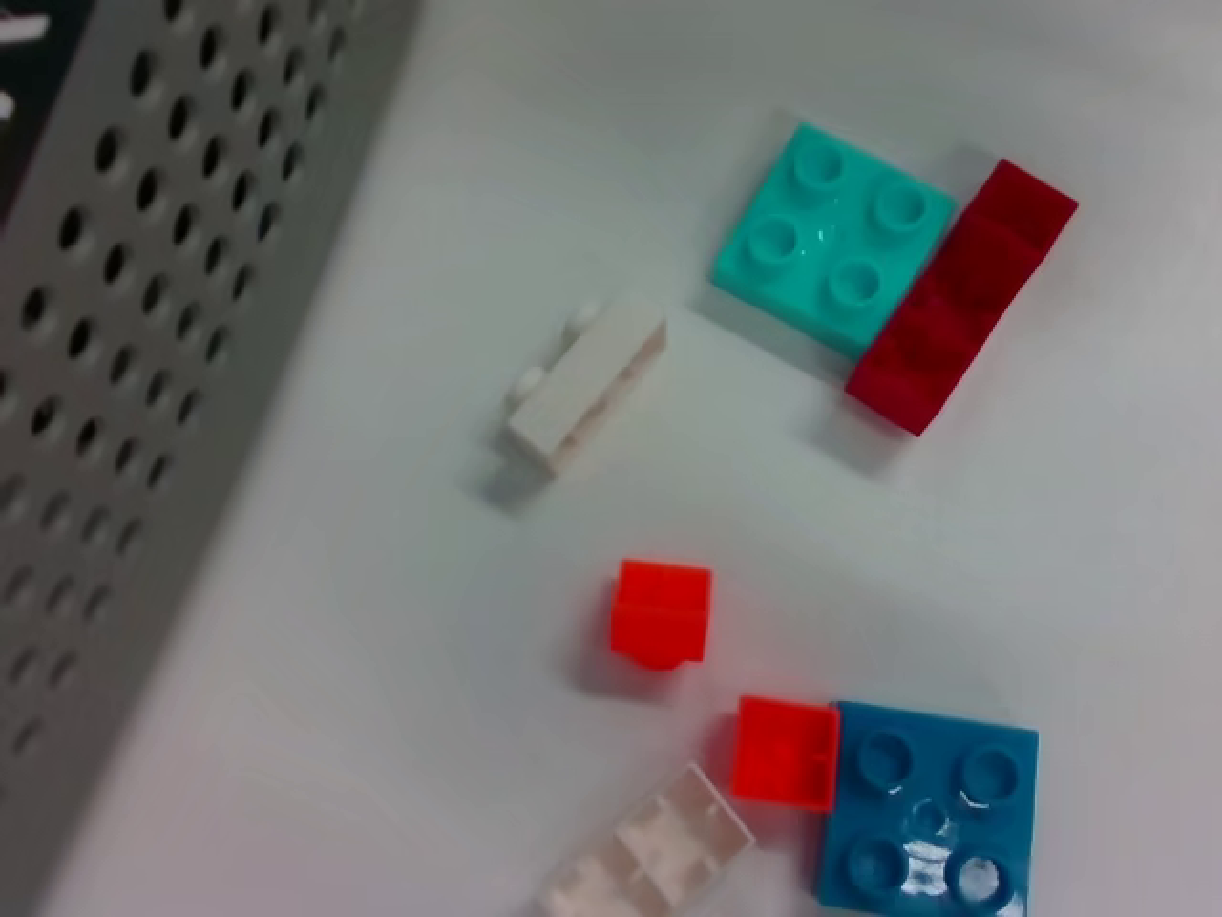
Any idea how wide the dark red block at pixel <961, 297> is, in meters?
approx. 0.015m

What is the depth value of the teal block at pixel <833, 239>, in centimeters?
approx. 20.1cm

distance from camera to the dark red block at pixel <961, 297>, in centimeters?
approx. 19.9cm

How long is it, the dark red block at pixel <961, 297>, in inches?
approx. 1.9in

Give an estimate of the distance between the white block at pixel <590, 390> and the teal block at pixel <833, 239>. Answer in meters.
approx. 0.050m

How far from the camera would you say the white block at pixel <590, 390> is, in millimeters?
approx. 194mm

